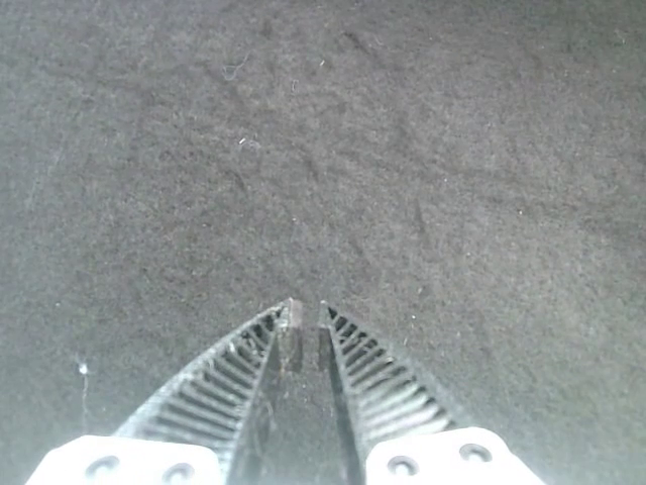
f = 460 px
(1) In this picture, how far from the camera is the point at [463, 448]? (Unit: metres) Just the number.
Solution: 0.076
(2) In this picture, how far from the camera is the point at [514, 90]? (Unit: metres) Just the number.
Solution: 0.181
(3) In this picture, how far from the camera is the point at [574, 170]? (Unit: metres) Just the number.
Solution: 0.169
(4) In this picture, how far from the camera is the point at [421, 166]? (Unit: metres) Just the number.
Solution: 0.174
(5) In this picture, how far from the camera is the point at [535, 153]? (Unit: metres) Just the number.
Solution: 0.172
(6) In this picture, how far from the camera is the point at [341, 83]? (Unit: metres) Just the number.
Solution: 0.188
